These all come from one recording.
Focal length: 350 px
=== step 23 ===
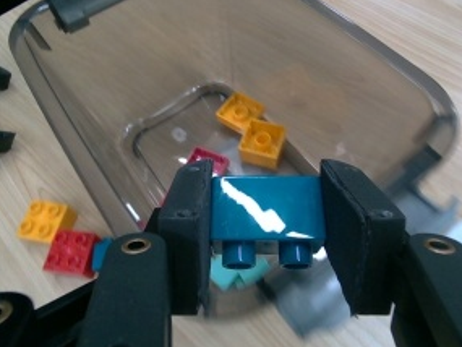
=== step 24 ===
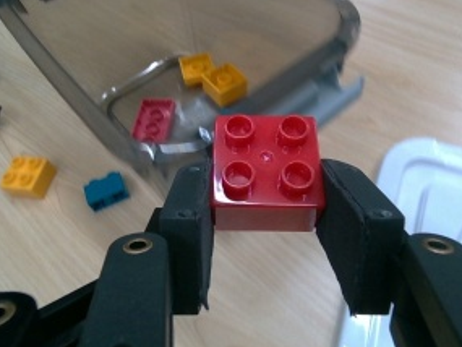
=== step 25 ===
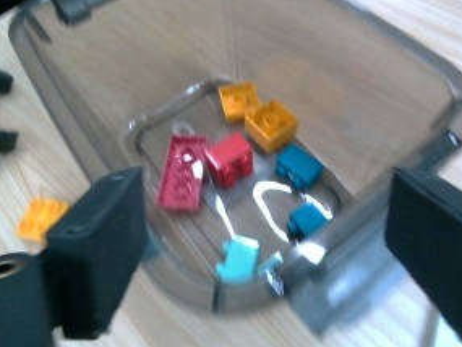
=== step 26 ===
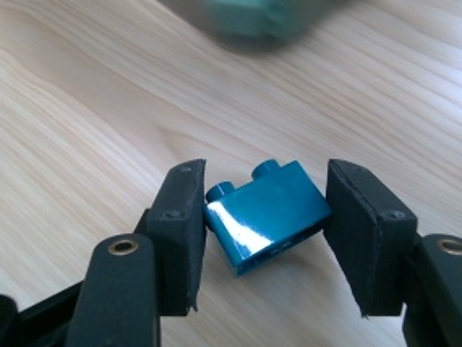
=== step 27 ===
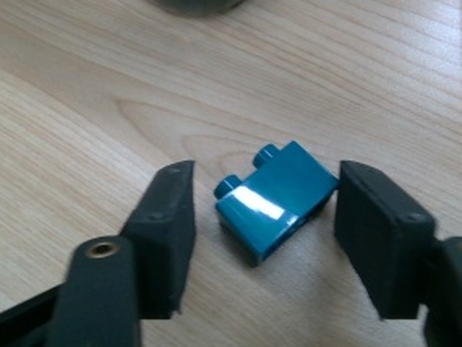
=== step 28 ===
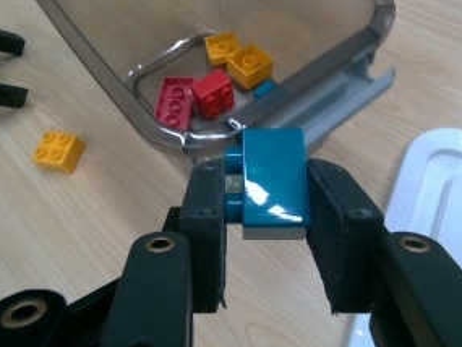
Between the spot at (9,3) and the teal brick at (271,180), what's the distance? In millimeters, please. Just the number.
530
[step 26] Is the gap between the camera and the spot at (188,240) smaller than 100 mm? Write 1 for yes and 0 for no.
1
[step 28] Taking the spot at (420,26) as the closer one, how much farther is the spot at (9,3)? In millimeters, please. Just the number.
110
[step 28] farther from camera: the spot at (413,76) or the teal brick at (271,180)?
spot at (413,76)
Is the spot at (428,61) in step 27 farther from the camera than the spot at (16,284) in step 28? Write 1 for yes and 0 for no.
0
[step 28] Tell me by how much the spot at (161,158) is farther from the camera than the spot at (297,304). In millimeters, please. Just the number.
72
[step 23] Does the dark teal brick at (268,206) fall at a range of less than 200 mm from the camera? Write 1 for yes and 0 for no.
1
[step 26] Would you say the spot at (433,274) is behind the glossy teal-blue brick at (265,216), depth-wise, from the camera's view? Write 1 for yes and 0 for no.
0
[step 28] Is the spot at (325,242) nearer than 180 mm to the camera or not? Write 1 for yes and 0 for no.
1
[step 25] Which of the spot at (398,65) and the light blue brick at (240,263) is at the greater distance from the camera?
light blue brick at (240,263)
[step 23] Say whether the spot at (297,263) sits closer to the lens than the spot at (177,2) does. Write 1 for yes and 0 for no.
1
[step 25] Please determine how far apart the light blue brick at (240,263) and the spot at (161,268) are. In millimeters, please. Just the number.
114
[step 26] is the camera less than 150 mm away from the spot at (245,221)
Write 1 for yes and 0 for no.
1
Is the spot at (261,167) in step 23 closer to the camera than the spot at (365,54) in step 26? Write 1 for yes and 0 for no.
0
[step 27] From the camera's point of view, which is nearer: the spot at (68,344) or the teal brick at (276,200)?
spot at (68,344)
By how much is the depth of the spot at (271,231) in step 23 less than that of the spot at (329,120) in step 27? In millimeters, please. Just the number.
33
